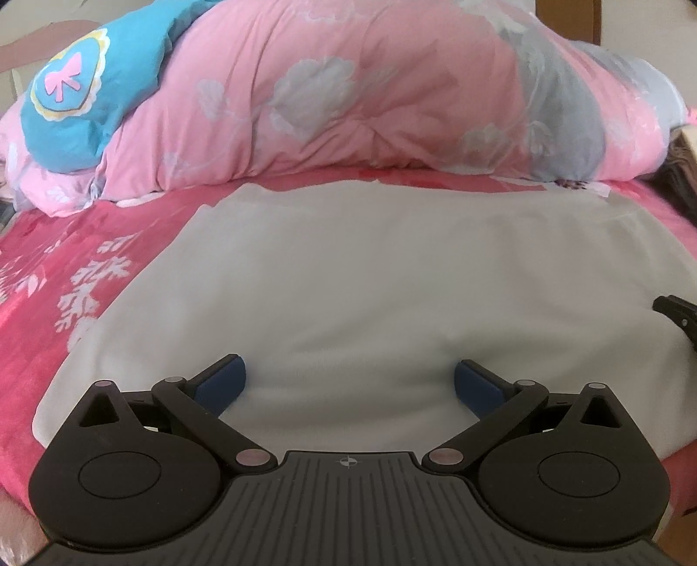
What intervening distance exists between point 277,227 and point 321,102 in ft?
0.581

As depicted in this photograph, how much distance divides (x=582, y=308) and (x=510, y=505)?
184 mm

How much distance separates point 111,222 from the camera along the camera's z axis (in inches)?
12.45

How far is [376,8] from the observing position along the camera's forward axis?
258mm

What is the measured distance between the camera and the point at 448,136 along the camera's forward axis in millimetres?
351

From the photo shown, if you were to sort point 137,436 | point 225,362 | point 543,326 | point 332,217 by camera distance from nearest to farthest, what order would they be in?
1. point 137,436
2. point 225,362
3. point 543,326
4. point 332,217

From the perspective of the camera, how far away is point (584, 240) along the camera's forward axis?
22.9 cm

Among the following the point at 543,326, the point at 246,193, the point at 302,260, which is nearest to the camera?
the point at 543,326

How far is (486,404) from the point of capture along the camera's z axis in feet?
0.351

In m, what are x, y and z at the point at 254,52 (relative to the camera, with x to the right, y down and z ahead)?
(-0.098, -0.238, 0.264)

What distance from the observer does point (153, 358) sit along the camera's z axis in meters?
0.146

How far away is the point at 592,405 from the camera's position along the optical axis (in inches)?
2.92

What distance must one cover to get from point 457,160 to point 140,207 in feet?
1.342

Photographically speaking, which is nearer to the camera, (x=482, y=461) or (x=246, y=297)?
(x=482, y=461)

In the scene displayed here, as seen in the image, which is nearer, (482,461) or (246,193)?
(482,461)

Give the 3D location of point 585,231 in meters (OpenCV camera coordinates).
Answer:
(0.216, -0.048, 0.240)

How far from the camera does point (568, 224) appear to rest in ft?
0.805

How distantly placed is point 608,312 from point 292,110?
35.5 cm

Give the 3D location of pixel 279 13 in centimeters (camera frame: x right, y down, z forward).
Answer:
(-7.4, -28.2, 24.7)

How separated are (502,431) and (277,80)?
0.354 metres

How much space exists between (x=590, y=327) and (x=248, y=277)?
8.80 inches

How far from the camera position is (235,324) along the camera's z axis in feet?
0.563

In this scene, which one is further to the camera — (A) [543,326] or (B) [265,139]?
(B) [265,139]
